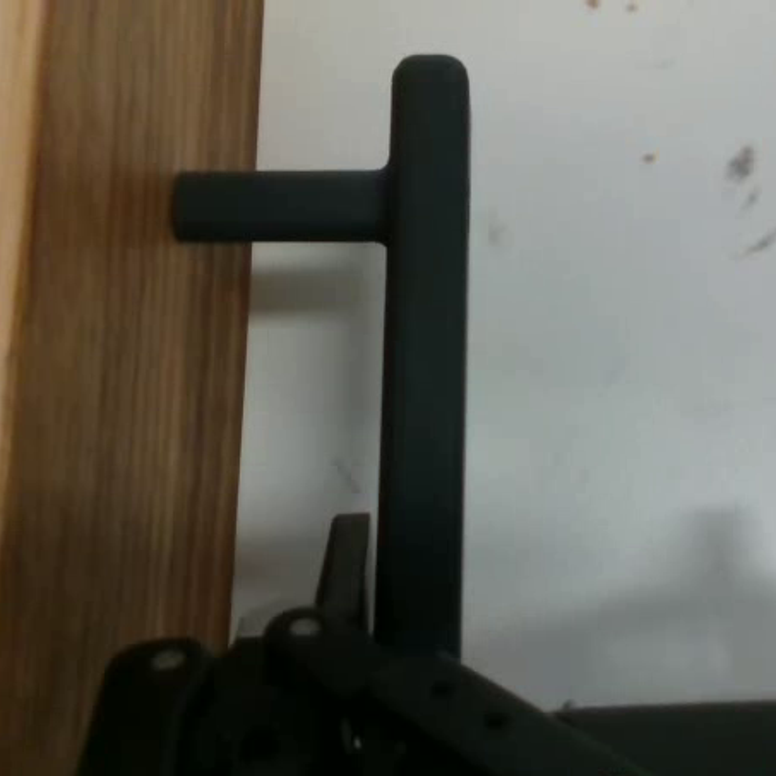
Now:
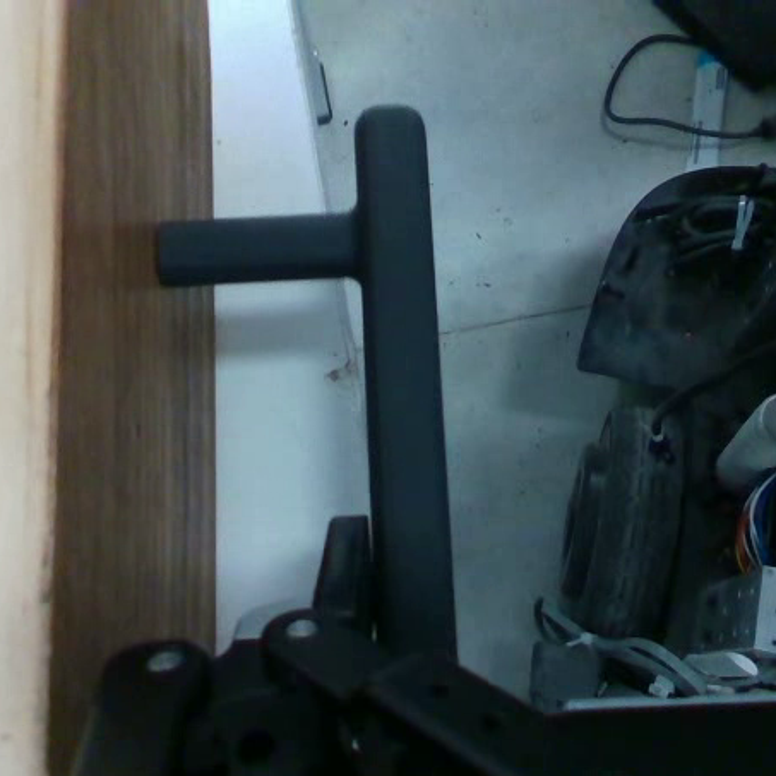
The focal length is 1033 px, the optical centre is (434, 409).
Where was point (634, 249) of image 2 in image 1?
out of view
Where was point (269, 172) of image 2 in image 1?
out of view
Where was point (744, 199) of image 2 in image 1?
out of view
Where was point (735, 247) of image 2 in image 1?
out of view
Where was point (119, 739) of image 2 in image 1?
on the gripper
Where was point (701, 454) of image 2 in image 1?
out of view
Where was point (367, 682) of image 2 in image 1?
on the gripper
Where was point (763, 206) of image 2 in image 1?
out of view
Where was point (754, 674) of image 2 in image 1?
out of view
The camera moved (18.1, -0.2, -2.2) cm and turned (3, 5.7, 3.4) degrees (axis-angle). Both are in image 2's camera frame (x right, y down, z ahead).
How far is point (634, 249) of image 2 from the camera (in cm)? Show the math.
Same point in image 1: out of view, so can't triangulate
Estimated depth ≈ 69.2 cm
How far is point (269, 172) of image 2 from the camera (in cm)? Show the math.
Same point in image 1: out of view, so can't triangulate
Estimated depth ≈ 28.2 cm
